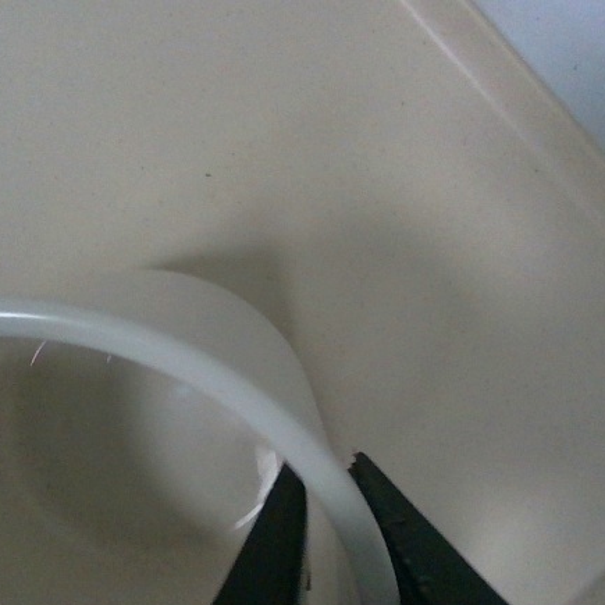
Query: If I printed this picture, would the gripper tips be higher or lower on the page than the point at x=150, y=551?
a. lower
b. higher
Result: b.
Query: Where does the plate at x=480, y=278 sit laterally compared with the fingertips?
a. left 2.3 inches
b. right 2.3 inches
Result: b.
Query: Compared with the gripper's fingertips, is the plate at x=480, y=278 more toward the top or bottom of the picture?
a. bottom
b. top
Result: b.
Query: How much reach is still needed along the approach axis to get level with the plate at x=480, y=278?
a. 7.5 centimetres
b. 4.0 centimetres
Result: a.
